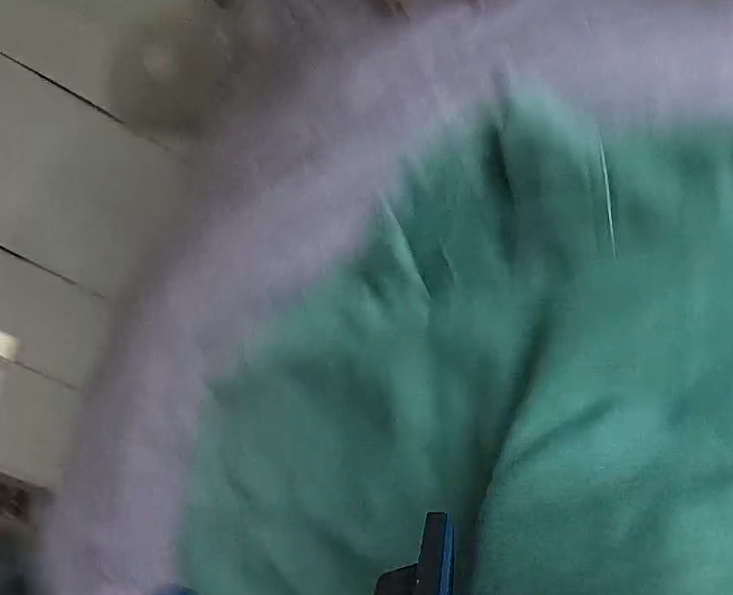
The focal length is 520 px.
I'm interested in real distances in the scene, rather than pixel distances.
Going straight from pixel (270, 193) to pixel (169, 399) covers 0.23m.
Pixel (98, 110) lies at a distance from pixel (83, 160) of about 0.20m.
Along the camera's viewing axis, pixel (103, 107) is 1.65m out.
